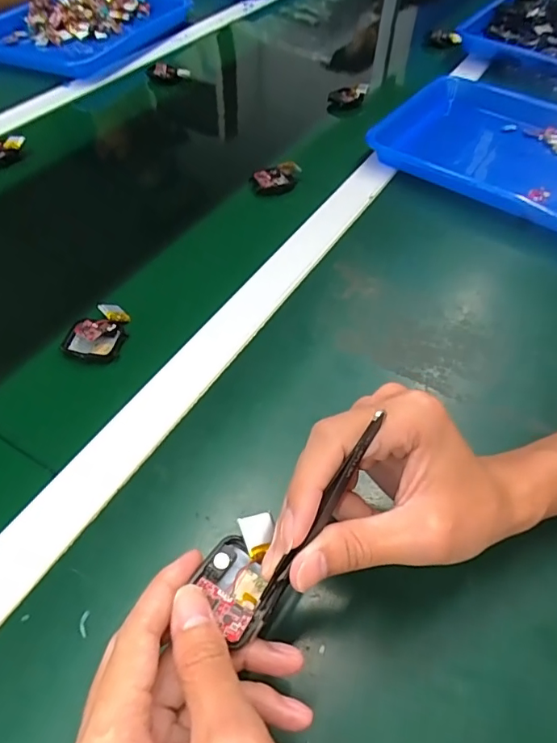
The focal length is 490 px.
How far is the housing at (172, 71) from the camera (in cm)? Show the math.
Edges: (150, 68), (190, 78)
True size across the line of sight ≈ 6.0 cm
Size in the image = √((190 − 150)² + (78 − 68)²) = 41 px
Distance from the camera = focal length × true size / size in the image = 490 × 6.0 / 41 = 71.7 cm
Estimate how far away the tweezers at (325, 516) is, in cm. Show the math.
Edges: (383, 410), (265, 600)
True size across the line of sight ≈ 9.7 cm
Size in the image = √((383 − 265)² + (600 − 410)²) = 224 px
Distance from the camera = focal length × true size / size in the image = 490 × 9.7 / 224 = 21.2 cm
